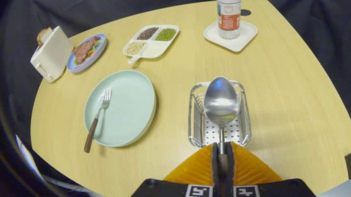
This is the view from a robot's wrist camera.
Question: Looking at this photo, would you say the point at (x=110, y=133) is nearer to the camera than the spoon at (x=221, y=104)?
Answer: no

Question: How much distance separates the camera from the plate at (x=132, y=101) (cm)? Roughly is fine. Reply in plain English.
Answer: The distance from the camera to the plate at (x=132, y=101) is 35 cm.

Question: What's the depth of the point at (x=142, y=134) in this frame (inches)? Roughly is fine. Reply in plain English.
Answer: In camera coordinates, the point at (x=142, y=134) has a depth of 12 in.

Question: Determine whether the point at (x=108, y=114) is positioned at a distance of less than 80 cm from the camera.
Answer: yes

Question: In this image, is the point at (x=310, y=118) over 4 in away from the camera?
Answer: yes

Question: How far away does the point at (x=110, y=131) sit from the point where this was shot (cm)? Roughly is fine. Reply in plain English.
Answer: The distance from the camera to the point at (x=110, y=131) is 33 cm.

